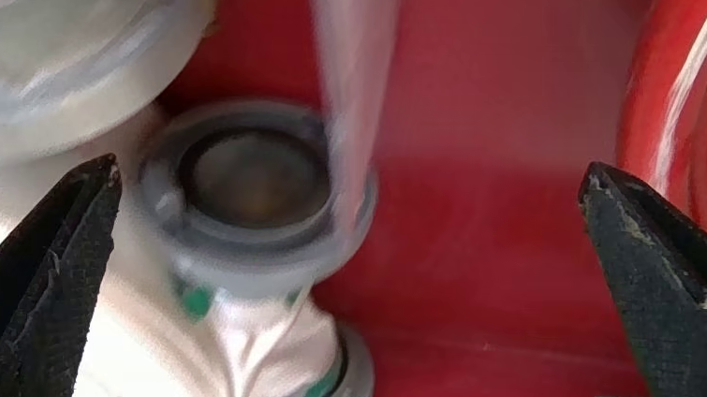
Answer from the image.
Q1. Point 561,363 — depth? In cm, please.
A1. 47.7cm.

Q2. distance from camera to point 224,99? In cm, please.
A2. 30.8cm.

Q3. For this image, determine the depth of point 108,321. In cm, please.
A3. 26.5cm.

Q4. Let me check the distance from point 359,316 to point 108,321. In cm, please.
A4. 24.6cm.

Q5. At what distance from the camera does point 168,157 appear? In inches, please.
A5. 10.6in.

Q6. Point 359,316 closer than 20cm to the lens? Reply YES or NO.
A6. NO.

